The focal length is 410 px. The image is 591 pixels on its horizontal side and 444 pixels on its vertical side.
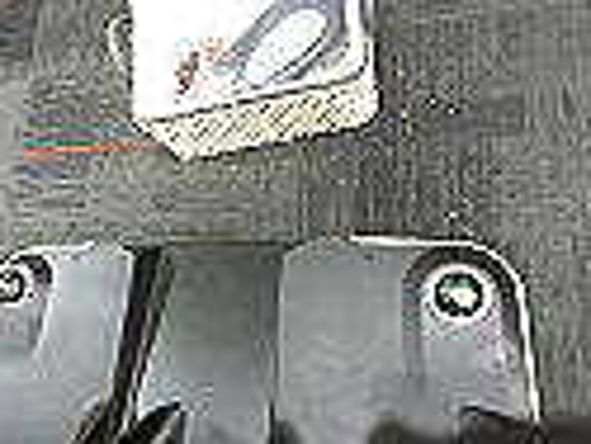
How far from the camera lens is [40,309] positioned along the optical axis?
506mm

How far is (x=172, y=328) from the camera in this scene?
49.4cm

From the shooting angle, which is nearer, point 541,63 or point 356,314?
point 356,314

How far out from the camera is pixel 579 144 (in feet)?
2.16

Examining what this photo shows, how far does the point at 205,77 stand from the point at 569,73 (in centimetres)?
59.2

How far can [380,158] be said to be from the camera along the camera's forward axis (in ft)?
2.38

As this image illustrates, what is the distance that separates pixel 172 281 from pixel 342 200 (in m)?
0.34

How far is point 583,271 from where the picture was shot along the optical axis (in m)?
0.62

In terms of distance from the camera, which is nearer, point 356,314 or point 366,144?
point 356,314

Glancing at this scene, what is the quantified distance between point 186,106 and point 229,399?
42.8cm

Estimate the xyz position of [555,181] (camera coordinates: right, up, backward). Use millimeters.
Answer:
(388, 60, -655)

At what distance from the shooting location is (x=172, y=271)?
0.52 metres

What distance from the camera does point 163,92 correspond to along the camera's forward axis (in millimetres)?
740

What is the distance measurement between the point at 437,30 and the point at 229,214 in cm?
49.0

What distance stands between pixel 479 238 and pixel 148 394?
0.52m

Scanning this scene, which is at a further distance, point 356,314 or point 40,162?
point 40,162

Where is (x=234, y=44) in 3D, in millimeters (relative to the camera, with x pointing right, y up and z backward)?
(-110, 316, -729)

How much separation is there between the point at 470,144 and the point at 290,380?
1.623 ft

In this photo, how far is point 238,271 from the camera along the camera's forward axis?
50.1cm

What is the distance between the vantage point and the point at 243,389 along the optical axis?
1.461ft

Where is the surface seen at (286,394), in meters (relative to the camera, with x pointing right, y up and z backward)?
(-0.010, -0.169, -0.403)
